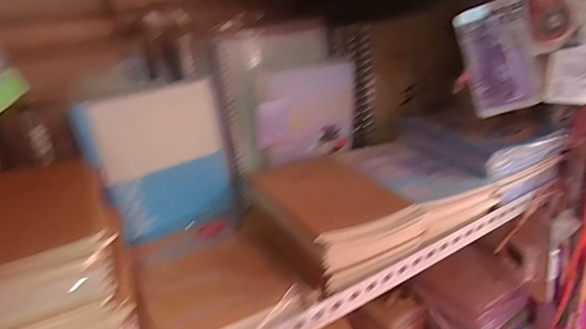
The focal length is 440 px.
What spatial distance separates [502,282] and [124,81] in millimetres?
748

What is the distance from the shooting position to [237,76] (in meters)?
0.62

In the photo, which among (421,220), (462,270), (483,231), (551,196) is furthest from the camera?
(462,270)

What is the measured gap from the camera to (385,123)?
0.75 m

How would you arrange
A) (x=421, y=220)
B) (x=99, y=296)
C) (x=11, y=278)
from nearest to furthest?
1. (x=11, y=278)
2. (x=99, y=296)
3. (x=421, y=220)

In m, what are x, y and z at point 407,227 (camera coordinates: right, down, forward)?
(0.138, 0.076, 0.526)

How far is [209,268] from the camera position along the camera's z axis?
1.644 ft

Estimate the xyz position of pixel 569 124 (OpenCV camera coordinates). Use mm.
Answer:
(417, -61, 657)

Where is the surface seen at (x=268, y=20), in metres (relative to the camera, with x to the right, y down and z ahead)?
(-0.050, -0.289, 0.876)

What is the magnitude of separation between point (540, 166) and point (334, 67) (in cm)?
34.7

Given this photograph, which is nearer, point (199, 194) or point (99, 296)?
point (99, 296)

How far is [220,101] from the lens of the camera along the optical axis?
611 millimetres

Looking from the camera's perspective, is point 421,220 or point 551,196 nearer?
point 421,220

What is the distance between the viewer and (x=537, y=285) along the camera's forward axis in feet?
2.15

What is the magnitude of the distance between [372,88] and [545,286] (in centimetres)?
40.4

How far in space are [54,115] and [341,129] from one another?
0.42 m

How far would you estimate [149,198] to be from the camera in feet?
1.90

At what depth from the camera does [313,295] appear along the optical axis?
46.5 cm

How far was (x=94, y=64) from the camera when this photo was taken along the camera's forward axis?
602 mm

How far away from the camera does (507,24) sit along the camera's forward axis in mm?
494

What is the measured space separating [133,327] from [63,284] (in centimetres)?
7.4

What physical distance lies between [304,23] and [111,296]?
0.65m

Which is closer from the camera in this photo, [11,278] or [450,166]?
[11,278]
